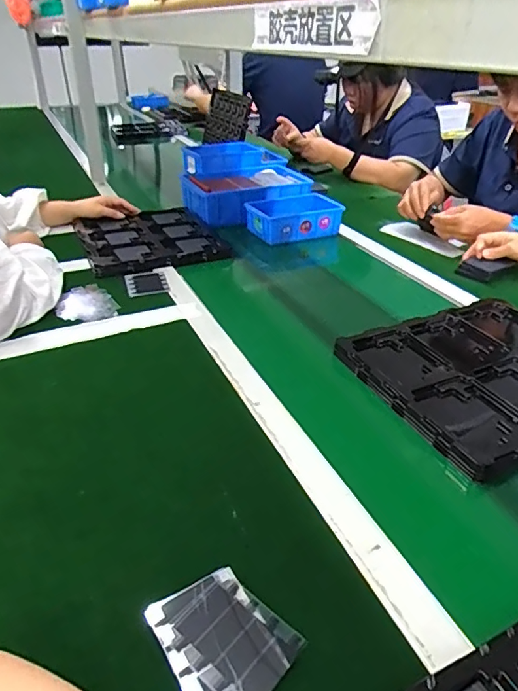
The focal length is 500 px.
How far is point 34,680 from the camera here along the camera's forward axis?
316 mm

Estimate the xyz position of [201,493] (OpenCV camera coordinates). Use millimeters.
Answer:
(-59, 152, 519)

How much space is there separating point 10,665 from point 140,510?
185 millimetres

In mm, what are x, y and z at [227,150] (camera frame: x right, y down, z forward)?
(-86, -530, 1370)

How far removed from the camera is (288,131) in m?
1.654

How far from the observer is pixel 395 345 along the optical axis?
2.446ft

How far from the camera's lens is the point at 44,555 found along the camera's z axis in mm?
465

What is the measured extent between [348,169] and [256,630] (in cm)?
142.6

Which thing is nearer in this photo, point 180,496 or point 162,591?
point 162,591

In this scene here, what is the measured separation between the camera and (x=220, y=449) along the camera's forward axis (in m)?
0.563

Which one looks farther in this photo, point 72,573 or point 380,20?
point 72,573

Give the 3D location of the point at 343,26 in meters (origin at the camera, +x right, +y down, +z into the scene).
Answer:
(0.066, -0.249, 0.394)

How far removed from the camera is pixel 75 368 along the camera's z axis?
27.45 inches

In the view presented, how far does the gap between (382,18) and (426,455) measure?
0.443 metres

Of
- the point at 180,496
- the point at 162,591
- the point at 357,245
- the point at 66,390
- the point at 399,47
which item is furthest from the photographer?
the point at 357,245

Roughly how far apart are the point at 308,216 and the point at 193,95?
1614 millimetres

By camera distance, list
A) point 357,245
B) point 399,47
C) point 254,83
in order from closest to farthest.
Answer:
1. point 399,47
2. point 357,245
3. point 254,83

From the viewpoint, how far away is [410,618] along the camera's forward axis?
407 millimetres

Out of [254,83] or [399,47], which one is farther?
[254,83]

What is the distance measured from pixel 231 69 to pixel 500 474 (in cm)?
156.0

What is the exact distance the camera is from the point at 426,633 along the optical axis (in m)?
0.396

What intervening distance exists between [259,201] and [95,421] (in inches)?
29.73

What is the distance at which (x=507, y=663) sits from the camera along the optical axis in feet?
1.170
